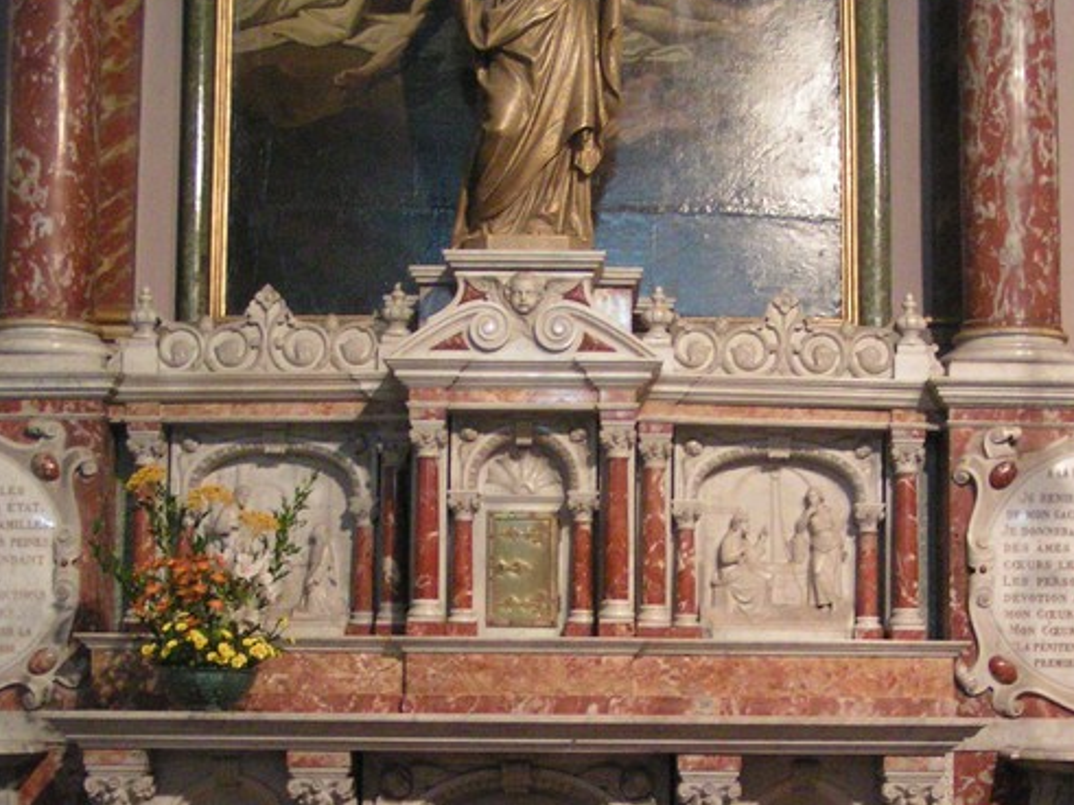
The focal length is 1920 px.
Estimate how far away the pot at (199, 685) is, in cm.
509.9
